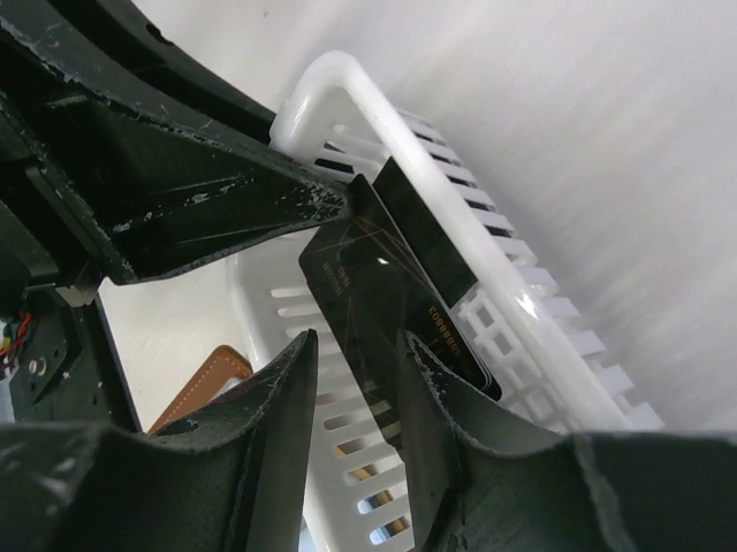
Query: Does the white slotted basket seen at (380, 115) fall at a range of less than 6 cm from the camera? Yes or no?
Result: No.
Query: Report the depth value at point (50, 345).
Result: 33.1 cm.
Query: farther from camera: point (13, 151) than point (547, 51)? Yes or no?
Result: No.
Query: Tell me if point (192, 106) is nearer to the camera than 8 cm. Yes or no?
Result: No.
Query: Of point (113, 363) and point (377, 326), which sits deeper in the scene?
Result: Point (113, 363).
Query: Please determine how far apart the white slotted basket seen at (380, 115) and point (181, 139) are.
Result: 6.0 cm.
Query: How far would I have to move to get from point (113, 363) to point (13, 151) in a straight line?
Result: 22.5 cm.
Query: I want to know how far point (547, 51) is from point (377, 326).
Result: 11.7 cm.
